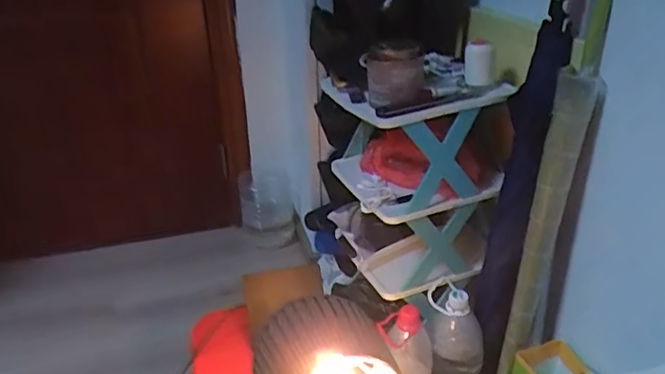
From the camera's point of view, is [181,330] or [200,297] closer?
[181,330]

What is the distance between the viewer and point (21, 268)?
4.346 ft

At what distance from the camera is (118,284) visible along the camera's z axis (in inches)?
50.12

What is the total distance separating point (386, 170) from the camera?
36.66 inches

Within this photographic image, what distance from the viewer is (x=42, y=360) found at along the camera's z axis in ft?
3.770

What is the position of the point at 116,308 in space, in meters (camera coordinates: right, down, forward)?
(-0.478, 0.269, 1.201)

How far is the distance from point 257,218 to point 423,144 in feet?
2.438

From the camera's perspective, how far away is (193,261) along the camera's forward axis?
1426mm

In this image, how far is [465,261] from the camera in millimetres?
934

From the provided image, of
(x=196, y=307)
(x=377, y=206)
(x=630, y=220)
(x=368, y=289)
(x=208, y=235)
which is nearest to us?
(x=630, y=220)

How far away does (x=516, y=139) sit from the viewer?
840mm

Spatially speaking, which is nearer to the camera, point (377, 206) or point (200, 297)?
point (377, 206)

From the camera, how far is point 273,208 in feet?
4.821

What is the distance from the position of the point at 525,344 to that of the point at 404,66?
19.95 inches

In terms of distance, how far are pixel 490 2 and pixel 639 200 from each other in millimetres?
406

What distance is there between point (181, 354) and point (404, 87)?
2.277 feet

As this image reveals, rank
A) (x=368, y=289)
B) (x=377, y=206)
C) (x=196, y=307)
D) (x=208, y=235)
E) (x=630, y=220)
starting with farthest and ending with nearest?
(x=208, y=235) > (x=196, y=307) > (x=368, y=289) > (x=377, y=206) > (x=630, y=220)

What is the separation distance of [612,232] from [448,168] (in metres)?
0.249

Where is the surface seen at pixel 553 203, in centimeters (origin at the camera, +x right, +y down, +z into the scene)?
(32.9, 2.5, 80.9)

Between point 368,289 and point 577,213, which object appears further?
point 368,289

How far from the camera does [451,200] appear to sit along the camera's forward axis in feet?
2.833

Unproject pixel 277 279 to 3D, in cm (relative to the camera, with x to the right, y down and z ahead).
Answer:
(-8.8, 14.7, 86.6)

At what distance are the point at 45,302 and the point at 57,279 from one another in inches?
2.77
